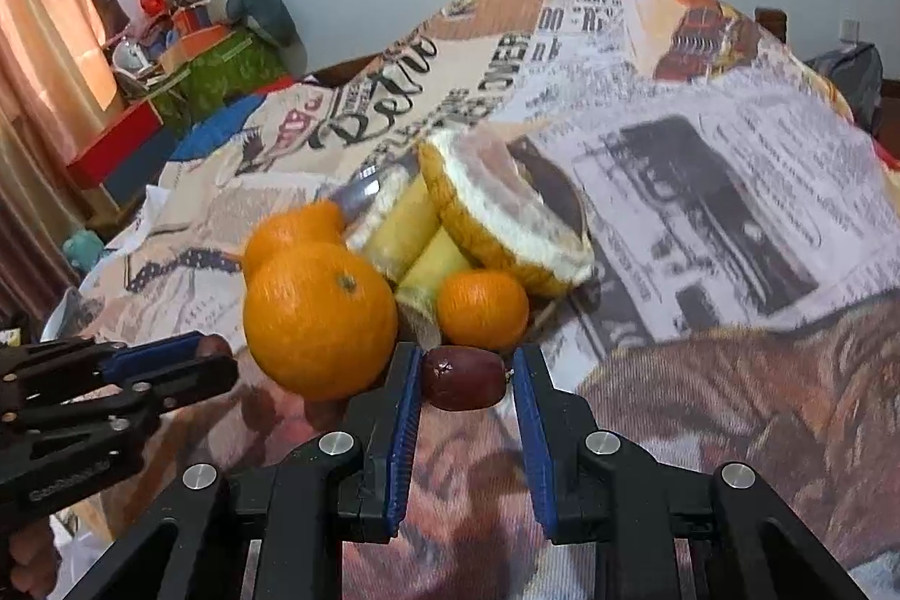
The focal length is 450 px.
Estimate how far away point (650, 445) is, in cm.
15.0
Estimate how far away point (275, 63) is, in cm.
161.9
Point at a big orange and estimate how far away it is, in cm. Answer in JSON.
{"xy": [320, 317], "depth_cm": 15.8}
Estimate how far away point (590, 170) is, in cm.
27.5
